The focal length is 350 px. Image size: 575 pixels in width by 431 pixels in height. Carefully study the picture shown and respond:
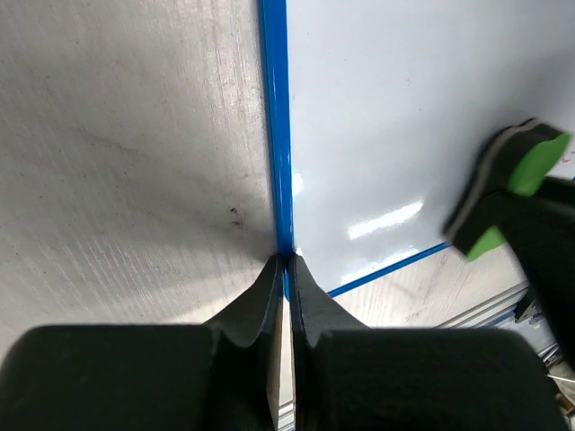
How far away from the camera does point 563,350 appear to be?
146 millimetres

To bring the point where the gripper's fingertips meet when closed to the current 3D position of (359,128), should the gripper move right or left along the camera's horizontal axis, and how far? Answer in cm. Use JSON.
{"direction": "right", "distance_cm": 2.9}

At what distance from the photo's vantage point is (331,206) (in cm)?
14.8

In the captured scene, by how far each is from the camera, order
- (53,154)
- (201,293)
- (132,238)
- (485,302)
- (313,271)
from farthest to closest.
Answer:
(485,302) → (313,271) → (201,293) → (132,238) → (53,154)

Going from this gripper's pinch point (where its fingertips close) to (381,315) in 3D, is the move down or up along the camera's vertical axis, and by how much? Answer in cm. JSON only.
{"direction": "down", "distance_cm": 4.5}

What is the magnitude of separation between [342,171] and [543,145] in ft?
0.29

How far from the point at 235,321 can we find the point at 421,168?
0.369ft

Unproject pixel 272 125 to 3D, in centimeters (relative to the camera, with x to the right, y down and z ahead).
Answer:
(-0.3, -3.1, 11.0)

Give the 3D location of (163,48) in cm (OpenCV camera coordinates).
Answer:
(-2.8, -4.2, 8.5)

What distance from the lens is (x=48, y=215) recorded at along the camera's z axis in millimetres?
100

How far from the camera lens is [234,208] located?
127 mm

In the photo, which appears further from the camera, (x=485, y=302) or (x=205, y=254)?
(x=485, y=302)

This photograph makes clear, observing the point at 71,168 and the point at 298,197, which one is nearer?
the point at 71,168

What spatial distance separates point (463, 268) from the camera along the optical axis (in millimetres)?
248

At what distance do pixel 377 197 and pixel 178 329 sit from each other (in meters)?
0.13

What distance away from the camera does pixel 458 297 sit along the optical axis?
28.4 centimetres

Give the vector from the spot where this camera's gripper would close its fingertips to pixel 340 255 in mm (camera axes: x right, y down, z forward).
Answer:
(31, -2, 25)

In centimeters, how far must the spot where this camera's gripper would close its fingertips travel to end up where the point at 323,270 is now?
3.6

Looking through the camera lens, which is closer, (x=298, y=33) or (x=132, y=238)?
(x=298, y=33)

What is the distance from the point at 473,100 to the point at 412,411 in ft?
0.47

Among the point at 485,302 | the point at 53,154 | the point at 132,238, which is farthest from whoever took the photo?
the point at 485,302

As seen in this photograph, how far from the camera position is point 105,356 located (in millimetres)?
33

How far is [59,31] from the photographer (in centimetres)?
7.5

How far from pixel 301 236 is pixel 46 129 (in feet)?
0.32

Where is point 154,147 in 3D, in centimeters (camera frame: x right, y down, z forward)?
(-3.6, -2.2, 10.0)

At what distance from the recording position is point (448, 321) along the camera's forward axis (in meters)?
0.31

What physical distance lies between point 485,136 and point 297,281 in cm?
11.4
